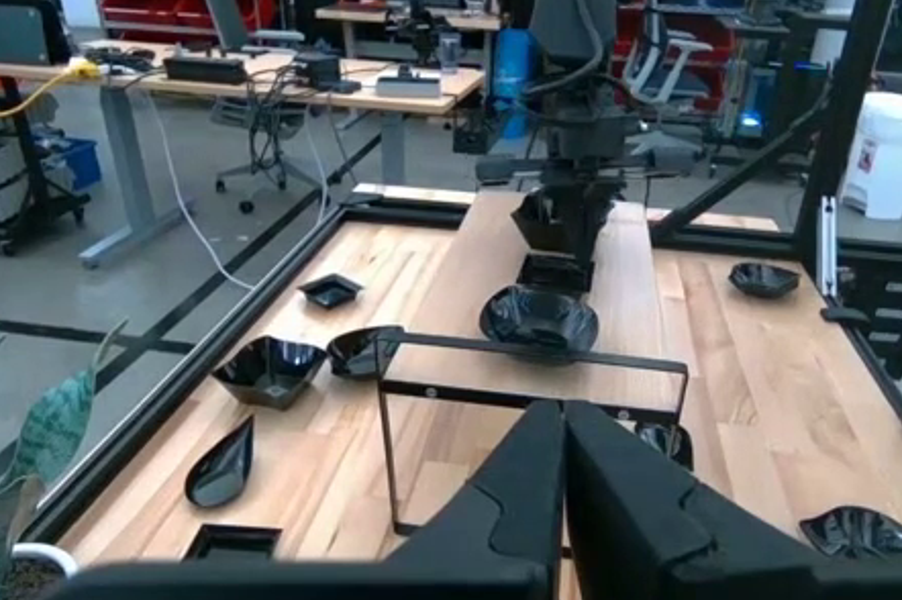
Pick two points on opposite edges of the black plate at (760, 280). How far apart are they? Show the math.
Physical span ≈ 8.7 cm
Edges: (732, 273), (795, 289)
Span in the image = sqrt((795 - 732)^2 + (289 - 273)^2) = 65 px
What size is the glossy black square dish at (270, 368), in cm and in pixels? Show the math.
Physical span ≈ 8.1 cm
Edges: (240, 401), (294, 342)
Span in the image = sqrt((294 - 240)^2 + (401 - 342)^2) = 80 px
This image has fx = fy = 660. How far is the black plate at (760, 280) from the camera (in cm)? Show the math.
Depth = focal length * physical span / span in the image = 660 * 8.7 / 65 = 88.3 cm
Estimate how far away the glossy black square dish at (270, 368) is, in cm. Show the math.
Depth = focal length * physical span / span in the image = 660 * 8.1 / 80 = 66.8 cm
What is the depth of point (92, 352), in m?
2.147
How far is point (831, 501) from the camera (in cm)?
57.2
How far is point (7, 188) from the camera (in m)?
2.635
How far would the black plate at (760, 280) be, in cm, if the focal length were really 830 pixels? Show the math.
Depth = focal length * physical span / span in the image = 830 * 8.7 / 65 = 111.1 cm
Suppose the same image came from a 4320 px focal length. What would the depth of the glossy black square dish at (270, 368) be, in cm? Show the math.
Depth = focal length * physical span / span in the image = 4320 * 8.1 / 80 = 437.4 cm
